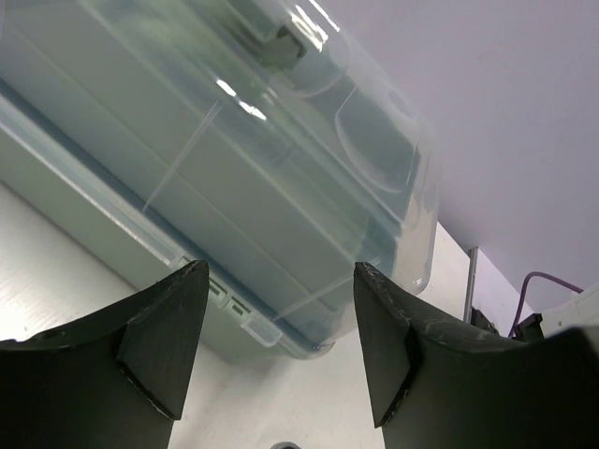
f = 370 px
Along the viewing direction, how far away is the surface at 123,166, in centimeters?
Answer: I'd say 21.1cm.
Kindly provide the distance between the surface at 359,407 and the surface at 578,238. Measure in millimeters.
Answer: Somewhere around 605mm.
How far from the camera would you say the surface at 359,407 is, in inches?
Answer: Maybe 15.9in.
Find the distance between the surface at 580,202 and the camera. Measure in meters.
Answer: 0.676m.
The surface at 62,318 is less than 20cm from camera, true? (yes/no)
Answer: no
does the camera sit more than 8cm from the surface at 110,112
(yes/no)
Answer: yes
